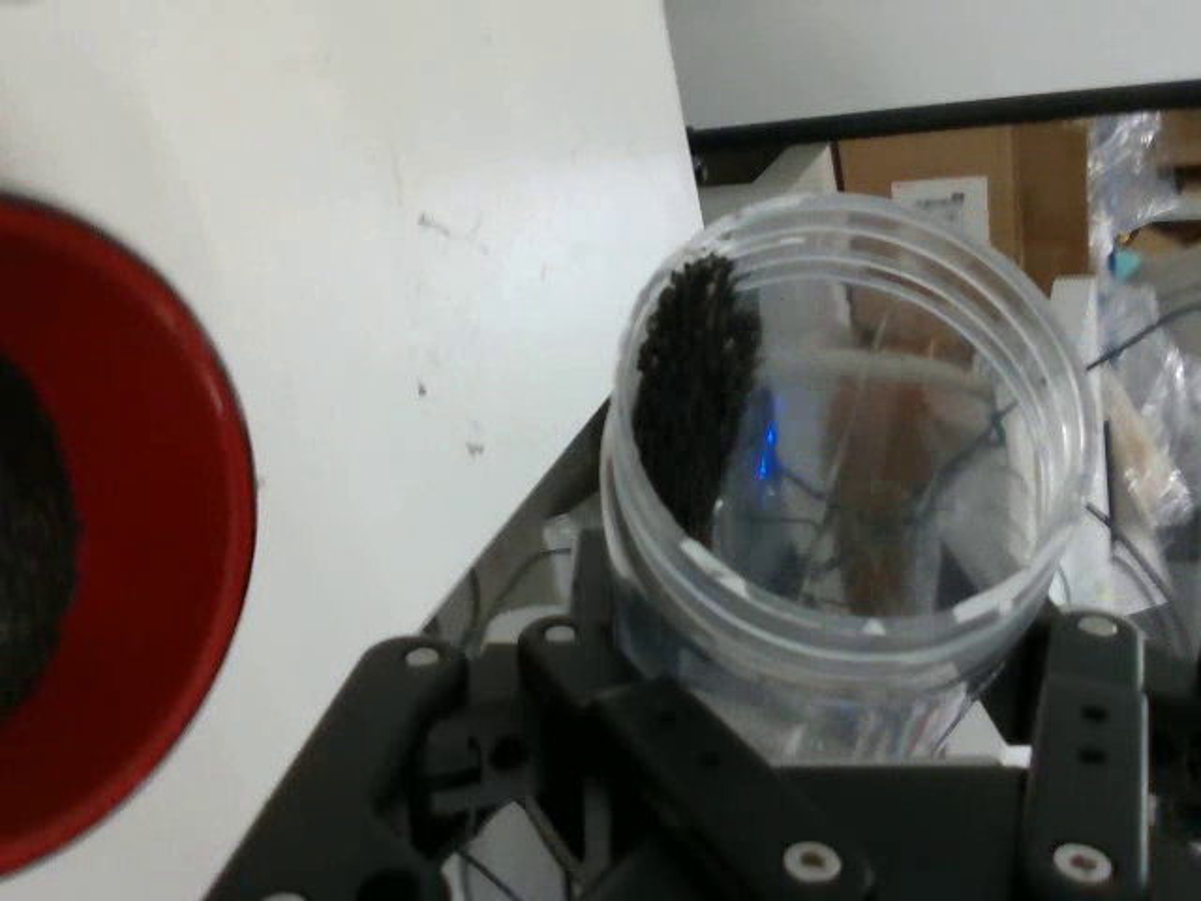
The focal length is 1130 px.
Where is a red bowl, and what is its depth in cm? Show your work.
Location: (122, 366)
Edges: (127, 252), (127, 794)
Size in the image = 794 - 252 = 542 px
Real size ≈ 13.8 cm
Distance from the camera = focal length × real size / size in the image = 1130 × 13.8 / 542 = 28.8 cm
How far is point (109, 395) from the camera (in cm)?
32.0
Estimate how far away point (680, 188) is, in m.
0.699
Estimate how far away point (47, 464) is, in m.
0.323
